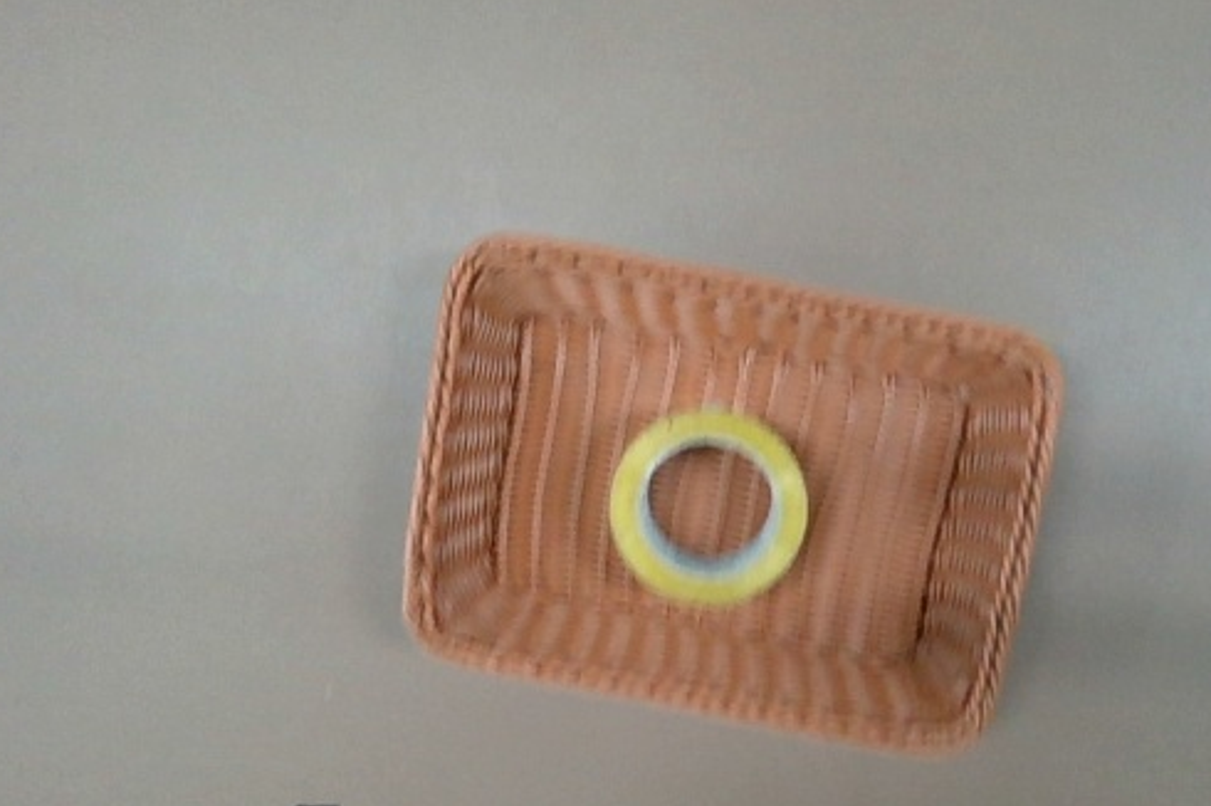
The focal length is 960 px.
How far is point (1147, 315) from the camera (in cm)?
57.4
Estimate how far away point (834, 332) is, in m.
0.540
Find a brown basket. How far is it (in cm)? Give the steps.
Position in the image: (918, 419)
Edge pixels: (426, 434), (1029, 554)
Size in the image = √((1029 - 426)² + (554 - 434)²) = 615 px
True size ≈ 34.3 cm
Depth = focal length × true size / size in the image = 960 × 34.3 / 615 = 53.5 cm
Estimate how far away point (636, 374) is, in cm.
58.8
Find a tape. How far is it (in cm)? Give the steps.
Position in the image: (675, 574)
Edge pixels: (609, 508), (806, 508)
Size in the image = 806 - 609 = 197 px
True size ≈ 11.7 cm
Depth = focal length × true size / size in the image = 960 × 11.7 / 197 = 57.0 cm
